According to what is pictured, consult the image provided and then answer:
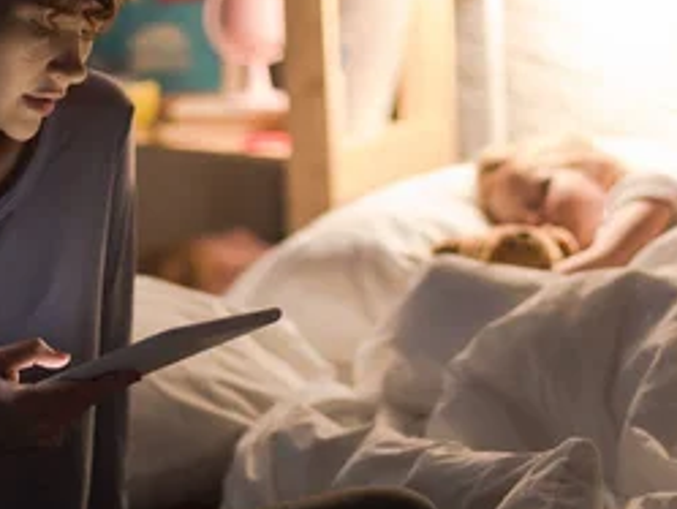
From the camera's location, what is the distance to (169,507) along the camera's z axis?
235 cm

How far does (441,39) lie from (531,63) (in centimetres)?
16

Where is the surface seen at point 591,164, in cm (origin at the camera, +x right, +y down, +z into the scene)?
(34, -12, 288)

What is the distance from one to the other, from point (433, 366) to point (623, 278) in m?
0.24

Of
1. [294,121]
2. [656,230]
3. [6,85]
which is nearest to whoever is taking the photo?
[6,85]

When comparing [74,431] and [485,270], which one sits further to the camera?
[485,270]

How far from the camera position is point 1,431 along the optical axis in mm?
1568

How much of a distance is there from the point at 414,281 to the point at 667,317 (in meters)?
0.36

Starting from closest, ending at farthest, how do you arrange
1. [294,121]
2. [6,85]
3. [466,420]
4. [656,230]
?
1. [6,85]
2. [466,420]
3. [656,230]
4. [294,121]

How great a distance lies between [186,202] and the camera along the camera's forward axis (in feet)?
13.9

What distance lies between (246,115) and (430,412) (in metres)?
1.19

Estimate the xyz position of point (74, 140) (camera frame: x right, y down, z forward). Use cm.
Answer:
(-22, -10, 180)

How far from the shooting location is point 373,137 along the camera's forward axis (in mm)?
3340

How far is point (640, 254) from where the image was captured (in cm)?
251

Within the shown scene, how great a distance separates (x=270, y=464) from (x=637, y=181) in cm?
75

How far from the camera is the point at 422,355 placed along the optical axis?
7.79 feet

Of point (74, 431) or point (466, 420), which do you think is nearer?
point (74, 431)

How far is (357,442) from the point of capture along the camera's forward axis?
216 centimetres

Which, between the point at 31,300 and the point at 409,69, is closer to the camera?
the point at 31,300

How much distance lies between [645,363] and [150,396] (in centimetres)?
56

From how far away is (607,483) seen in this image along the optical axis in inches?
84.5

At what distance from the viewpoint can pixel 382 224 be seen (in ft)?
9.53

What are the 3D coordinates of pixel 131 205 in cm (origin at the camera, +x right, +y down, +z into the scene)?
(-18, -4, 186)
